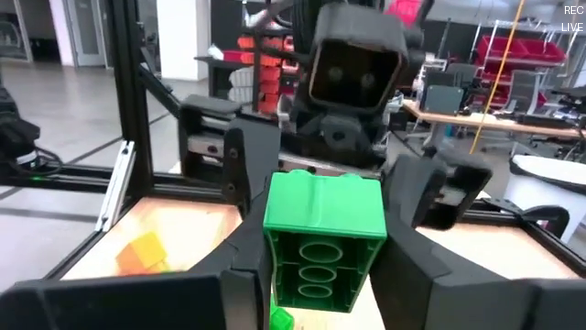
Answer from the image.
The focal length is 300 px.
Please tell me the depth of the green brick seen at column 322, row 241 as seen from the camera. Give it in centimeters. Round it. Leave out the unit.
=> 8
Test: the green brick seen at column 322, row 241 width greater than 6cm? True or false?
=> false
